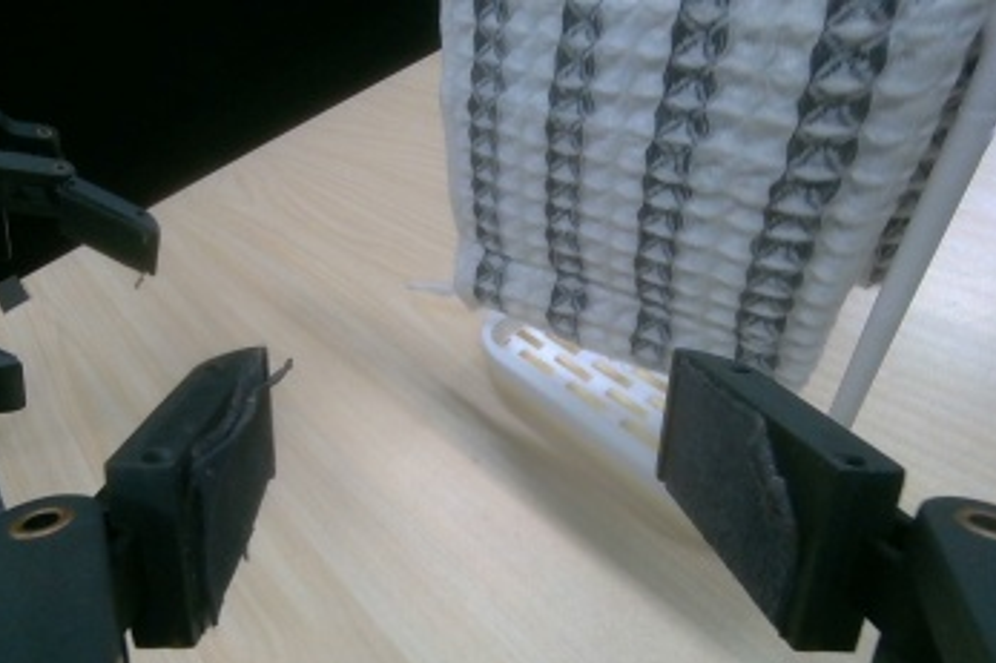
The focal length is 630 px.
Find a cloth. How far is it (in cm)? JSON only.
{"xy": [690, 173], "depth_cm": 16.6}
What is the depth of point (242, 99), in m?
1.199
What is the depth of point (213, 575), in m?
0.072
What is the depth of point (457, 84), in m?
0.211
